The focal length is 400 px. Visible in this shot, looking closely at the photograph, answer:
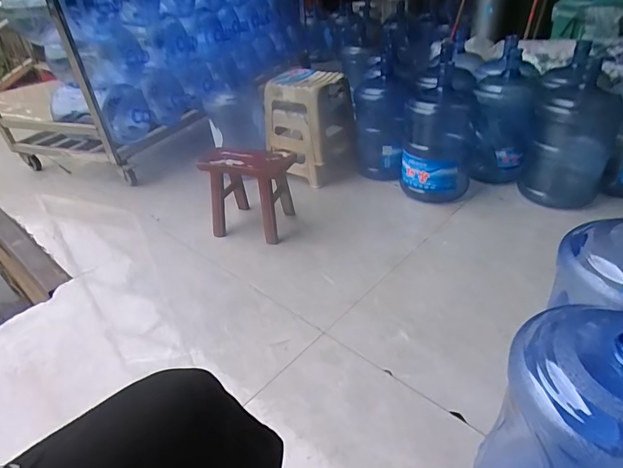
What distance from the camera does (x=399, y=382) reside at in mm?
919

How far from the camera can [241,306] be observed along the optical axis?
3.761ft

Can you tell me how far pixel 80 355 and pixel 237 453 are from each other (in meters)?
0.879

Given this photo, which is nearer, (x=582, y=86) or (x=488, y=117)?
(x=582, y=86)

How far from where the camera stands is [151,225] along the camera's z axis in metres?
1.646

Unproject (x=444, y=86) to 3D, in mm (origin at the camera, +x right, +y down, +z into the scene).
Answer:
(496, -551, 1487)

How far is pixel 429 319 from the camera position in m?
1.032

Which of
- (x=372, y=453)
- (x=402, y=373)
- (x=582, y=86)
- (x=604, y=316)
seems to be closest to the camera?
(x=604, y=316)

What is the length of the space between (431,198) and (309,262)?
0.630 meters

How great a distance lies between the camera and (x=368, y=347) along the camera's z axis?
39.59 inches

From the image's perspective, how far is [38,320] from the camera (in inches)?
46.09

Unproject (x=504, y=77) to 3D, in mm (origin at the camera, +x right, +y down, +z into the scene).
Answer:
(787, -636, 1622)

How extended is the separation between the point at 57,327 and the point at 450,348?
1.087 meters

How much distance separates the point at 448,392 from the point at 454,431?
0.329 feet

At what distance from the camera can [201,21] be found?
88.85 inches

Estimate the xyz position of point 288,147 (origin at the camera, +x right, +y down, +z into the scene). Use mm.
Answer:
(-102, -385, 1769)

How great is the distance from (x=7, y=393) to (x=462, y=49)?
2.288 meters

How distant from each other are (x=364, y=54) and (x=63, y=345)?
2.229 m

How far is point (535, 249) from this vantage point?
136.0cm

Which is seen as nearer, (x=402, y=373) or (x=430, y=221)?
(x=402, y=373)

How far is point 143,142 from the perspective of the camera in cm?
187.5

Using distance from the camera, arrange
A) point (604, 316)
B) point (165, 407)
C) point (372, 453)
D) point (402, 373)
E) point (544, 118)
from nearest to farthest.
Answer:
point (165, 407) < point (604, 316) < point (372, 453) < point (402, 373) < point (544, 118)

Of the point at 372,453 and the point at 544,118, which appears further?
the point at 544,118
